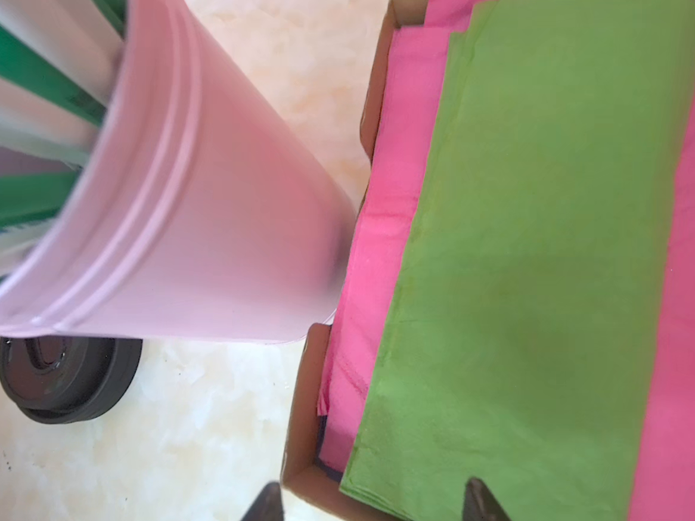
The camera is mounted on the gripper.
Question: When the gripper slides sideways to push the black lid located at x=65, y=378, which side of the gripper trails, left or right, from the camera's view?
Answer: right

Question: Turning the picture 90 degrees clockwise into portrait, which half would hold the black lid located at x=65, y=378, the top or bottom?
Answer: top

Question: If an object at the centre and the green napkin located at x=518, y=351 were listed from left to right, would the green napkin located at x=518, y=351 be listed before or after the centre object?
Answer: after

